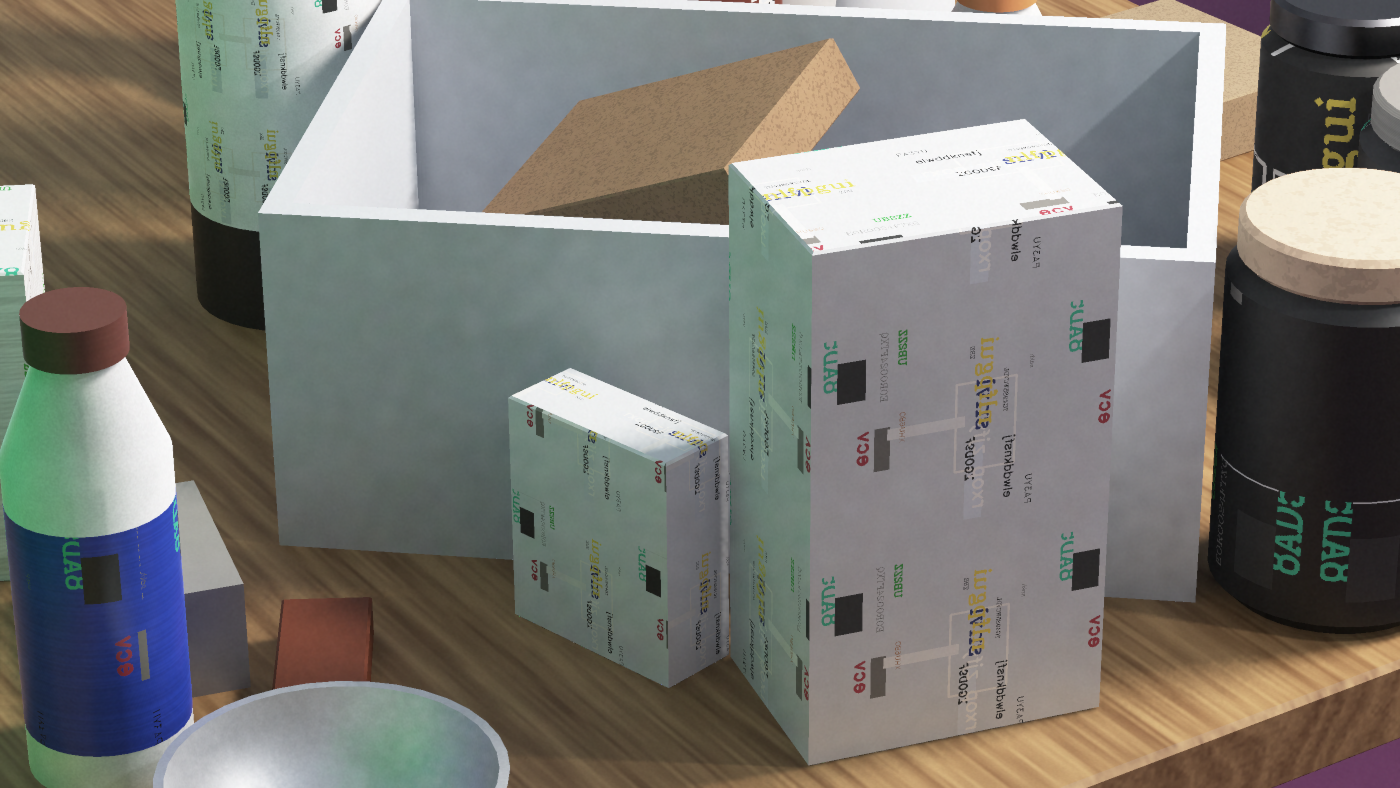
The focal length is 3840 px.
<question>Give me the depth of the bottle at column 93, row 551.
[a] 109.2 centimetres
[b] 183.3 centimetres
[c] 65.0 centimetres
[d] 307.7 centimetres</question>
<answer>a</answer>
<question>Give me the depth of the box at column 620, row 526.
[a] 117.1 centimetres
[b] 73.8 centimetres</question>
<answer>a</answer>
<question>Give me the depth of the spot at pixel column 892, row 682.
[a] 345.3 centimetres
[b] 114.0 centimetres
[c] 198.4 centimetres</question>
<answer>b</answer>
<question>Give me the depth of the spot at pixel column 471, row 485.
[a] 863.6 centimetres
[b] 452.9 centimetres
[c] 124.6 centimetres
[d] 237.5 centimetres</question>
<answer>c</answer>
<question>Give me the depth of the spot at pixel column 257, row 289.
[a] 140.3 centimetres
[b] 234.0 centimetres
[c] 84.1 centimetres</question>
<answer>a</answer>
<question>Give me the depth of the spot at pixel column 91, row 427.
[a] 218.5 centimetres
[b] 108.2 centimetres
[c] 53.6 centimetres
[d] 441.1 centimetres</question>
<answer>b</answer>
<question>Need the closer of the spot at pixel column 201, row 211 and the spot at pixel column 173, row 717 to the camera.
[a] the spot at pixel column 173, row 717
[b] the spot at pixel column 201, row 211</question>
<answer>a</answer>
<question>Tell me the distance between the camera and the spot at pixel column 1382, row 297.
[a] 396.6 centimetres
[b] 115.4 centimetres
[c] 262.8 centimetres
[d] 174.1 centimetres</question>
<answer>b</answer>
